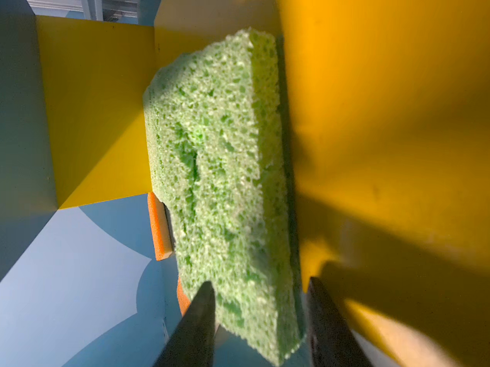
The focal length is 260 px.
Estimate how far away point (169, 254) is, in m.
0.461
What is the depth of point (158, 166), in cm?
26.6
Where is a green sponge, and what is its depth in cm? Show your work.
Pixel: (223, 172)
Opposite edges: (207, 46), (234, 333)
Size in pixels = sqrt((234 - 207)^2 + (333 - 46)^2) = 288 px
Actual size ≈ 11.9 cm
Depth = focal length * actual size / size in pixels = 260 * 11.9 / 288 = 10.7 cm
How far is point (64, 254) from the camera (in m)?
0.571
